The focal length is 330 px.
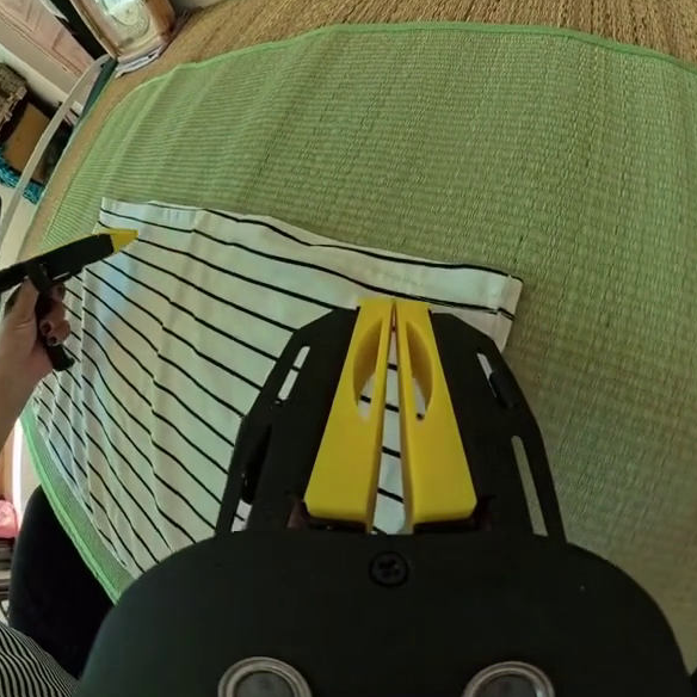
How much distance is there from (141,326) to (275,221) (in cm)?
17.8

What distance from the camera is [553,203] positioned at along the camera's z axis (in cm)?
17.3

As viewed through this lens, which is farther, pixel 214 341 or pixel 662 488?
pixel 214 341

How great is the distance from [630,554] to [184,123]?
63.0 centimetres

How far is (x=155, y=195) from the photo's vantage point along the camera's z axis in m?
0.358

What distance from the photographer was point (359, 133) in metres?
0.244

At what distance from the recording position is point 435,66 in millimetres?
224

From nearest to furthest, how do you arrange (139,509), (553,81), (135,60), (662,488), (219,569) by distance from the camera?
(219,569)
(662,488)
(553,81)
(139,509)
(135,60)

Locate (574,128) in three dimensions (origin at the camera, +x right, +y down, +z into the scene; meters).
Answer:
(0.160, -0.156, 0.169)

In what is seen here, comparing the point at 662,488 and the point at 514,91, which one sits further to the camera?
the point at 514,91

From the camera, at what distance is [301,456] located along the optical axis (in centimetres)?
7.2

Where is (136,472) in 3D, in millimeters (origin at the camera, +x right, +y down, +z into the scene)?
(-203, 120, 277)

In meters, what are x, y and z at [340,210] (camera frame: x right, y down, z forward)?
(-0.008, -0.103, 0.238)

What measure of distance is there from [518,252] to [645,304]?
0.281 feet

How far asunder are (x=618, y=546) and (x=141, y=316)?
42.9 cm

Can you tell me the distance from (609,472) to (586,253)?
0.130 metres

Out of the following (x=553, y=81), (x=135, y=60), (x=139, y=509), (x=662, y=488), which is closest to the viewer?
(x=662, y=488)

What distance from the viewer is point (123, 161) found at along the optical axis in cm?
43.8

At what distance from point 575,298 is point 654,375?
6.6 centimetres

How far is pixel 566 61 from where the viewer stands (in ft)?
0.565

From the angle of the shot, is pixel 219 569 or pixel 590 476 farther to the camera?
pixel 590 476

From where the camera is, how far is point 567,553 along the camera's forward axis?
4.5 cm

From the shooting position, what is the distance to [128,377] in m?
0.303
